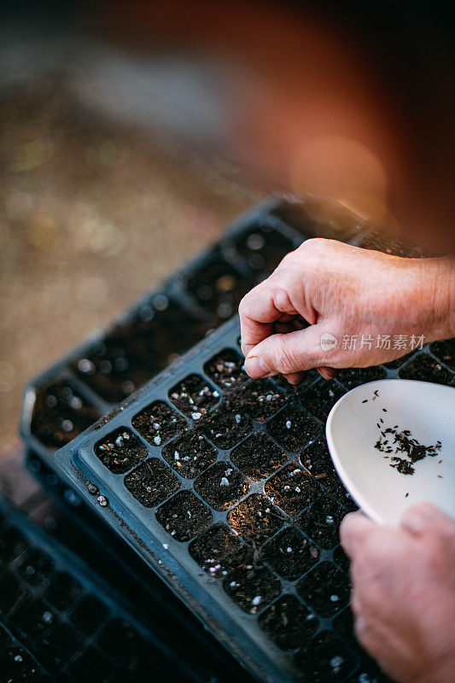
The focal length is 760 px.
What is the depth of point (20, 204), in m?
0.79
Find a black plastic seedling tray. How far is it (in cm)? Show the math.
Position in the image: (172, 320)
Opposite edges: (23, 435), (333, 202)
Size in pixels = √((333 - 23)² + (435 - 202)²) = 388 px
Physical size ≈ 32.0 cm
Distance from the camera = focal length · physical size / size in pixels = 760 · 32.0 / 388 = 62.7 cm
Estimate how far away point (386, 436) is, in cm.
45.4
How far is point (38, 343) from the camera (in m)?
0.72
